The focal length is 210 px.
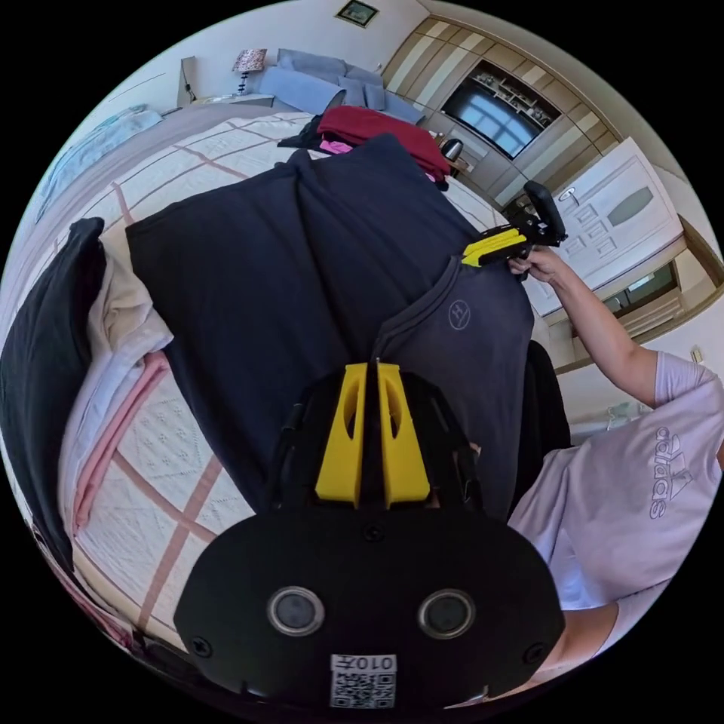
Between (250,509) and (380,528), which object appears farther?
(250,509)

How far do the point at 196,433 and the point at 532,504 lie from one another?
1.704ft

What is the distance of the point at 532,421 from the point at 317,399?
1.611 ft

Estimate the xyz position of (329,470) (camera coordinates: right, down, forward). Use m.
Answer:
(-0.012, 0.035, 0.068)

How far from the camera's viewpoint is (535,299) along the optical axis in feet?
5.42

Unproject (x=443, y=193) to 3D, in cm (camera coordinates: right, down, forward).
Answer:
(20.3, -44.8, 40.2)

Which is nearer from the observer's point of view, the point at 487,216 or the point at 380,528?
the point at 380,528

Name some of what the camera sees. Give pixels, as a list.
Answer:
- dark navy short-sleeved T-shirt (302, 286)
- pale lilac T-shirt (633, 498)
- cream quilted bedspread (151, 467)

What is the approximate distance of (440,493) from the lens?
0.06 meters

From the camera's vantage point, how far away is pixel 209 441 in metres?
0.12

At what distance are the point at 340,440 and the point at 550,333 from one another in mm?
2679

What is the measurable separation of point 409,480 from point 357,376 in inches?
2.37

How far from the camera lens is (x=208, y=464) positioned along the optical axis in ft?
0.40

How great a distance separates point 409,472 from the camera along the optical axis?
6.7 centimetres

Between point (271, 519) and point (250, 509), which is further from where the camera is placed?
point (250, 509)

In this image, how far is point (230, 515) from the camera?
0.11 m

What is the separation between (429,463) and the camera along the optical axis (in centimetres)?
7.0

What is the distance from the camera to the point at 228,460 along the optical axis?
126 millimetres
